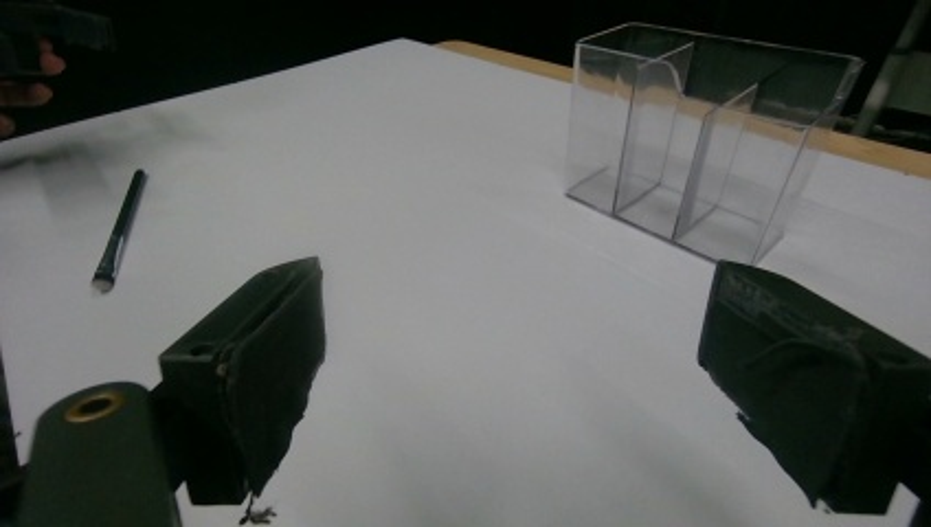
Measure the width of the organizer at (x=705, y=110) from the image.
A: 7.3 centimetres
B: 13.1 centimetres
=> B: 13.1 centimetres
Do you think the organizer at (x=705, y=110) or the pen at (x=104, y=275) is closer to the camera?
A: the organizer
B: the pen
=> A: the organizer
